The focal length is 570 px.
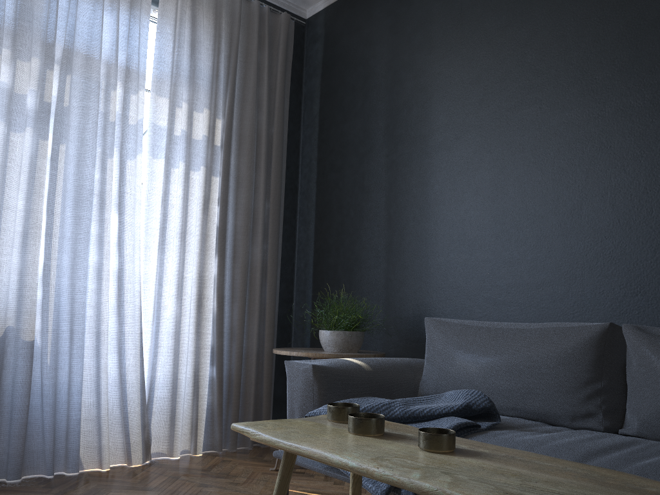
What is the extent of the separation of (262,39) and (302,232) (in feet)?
4.21

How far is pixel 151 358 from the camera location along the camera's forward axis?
120 inches

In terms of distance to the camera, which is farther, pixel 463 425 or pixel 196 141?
pixel 196 141

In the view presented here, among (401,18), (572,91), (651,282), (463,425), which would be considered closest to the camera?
(463,425)

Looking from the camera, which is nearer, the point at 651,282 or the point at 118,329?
the point at 651,282

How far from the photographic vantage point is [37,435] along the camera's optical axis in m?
2.67

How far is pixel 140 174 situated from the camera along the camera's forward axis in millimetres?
3085

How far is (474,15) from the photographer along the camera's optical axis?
118 inches

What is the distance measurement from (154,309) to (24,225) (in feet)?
2.49

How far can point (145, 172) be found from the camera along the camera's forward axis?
3.12 meters

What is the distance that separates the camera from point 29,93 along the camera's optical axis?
2.76 metres

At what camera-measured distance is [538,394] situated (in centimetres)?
209

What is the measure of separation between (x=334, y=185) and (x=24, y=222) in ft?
5.96

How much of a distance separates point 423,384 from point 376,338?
770 mm

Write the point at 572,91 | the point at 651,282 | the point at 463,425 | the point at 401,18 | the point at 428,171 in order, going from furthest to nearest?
the point at 401,18 > the point at 428,171 > the point at 572,91 > the point at 651,282 > the point at 463,425

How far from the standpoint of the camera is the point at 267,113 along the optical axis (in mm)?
3602

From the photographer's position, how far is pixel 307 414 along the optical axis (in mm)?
2122

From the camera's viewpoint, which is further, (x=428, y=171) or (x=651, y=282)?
(x=428, y=171)

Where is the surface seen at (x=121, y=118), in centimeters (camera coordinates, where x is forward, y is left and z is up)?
(303, 111, 73)

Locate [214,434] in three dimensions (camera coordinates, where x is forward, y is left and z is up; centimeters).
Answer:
(327, 66, -101)

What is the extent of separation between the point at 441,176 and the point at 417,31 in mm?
909

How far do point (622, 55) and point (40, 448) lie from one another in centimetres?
311

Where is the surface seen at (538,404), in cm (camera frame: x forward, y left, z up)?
(209, -76, -54)
